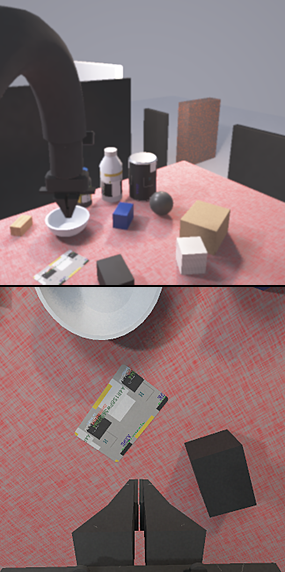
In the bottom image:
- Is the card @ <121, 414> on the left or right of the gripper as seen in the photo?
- Left
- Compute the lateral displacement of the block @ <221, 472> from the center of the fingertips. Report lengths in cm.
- Right: 7.2 cm
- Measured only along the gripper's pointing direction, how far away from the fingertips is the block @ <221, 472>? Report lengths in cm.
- 7.1 cm
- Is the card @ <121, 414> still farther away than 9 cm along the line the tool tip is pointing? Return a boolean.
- True
